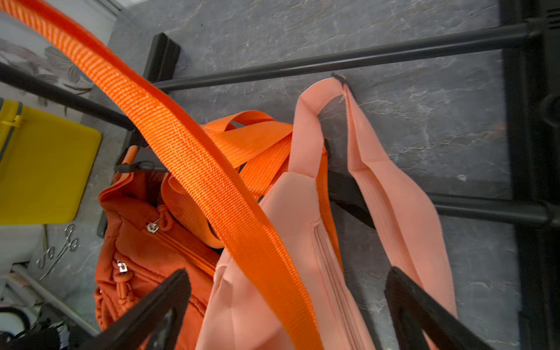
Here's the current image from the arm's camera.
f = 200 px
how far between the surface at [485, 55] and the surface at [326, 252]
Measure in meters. A string stretched from the surface at [485, 55] to the surface at [326, 252] would measure 0.259 m.
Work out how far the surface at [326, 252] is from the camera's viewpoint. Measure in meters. The surface at [326, 252] appears at a camera distance of 0.178 m.
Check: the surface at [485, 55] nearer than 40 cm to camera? Yes.
